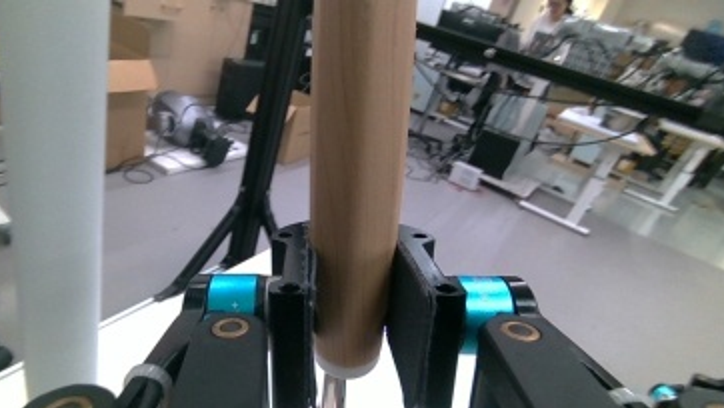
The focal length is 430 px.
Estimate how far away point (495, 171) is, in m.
3.427
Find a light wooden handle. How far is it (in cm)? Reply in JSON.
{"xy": [363, 29], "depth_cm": 7.5}
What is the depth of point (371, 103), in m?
0.080
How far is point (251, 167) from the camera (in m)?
1.431
